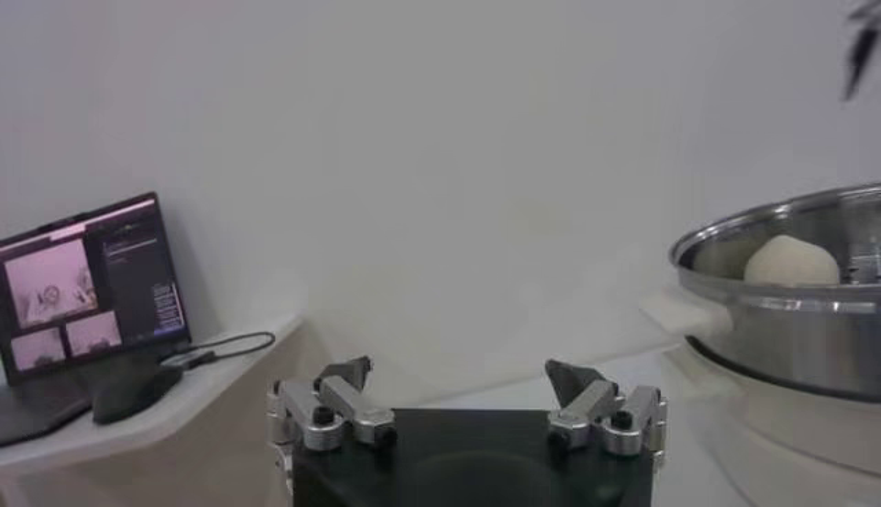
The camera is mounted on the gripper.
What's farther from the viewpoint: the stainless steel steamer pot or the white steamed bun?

the white steamed bun

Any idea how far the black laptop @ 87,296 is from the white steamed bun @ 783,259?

96.8 centimeters

